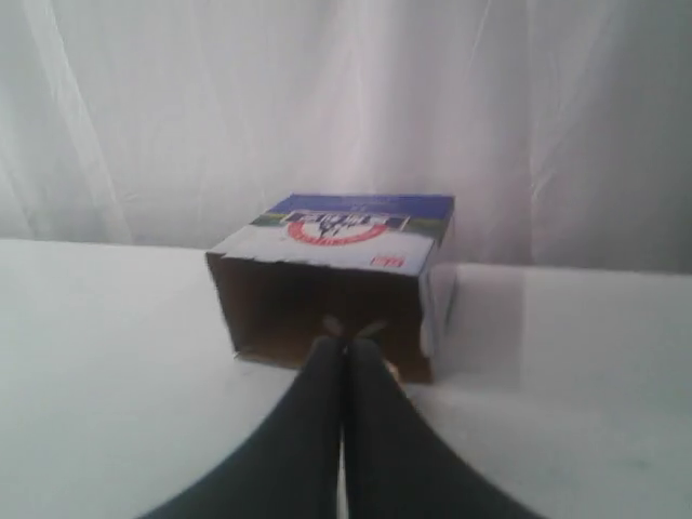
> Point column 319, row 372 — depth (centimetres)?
About 9.8 cm from the camera.
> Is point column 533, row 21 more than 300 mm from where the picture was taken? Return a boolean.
True
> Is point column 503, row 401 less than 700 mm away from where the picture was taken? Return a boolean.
True
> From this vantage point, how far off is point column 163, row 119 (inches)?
36.4 in.
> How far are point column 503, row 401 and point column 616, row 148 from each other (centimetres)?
Roughly 39.4 cm in a straight line.
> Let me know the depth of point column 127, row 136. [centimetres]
Approximately 96.8 cm.
